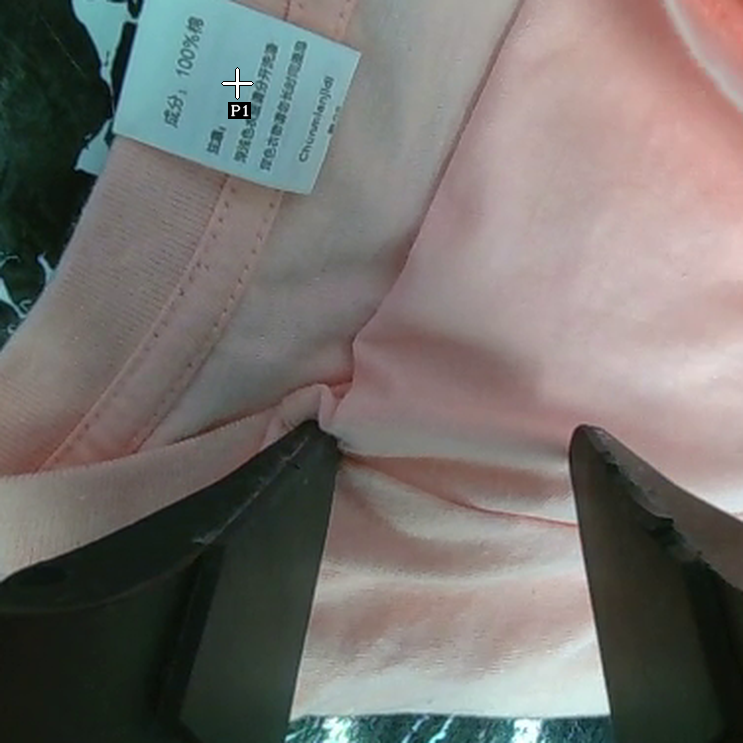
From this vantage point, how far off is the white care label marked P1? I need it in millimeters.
123 mm
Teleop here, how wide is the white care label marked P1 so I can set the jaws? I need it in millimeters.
34 mm
